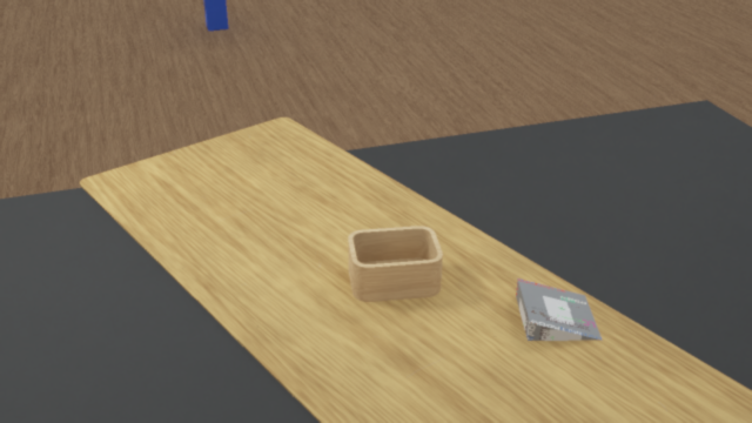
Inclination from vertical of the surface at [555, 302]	73°
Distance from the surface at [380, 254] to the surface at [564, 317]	15.7 cm
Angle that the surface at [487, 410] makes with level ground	0°
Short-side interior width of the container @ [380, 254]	4.6 cm
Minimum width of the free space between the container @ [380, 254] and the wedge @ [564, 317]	5.9 cm
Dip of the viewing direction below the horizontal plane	31°
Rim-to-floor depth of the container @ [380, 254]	2.9 cm
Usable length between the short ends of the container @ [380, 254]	6.3 cm
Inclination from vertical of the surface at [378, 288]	0°
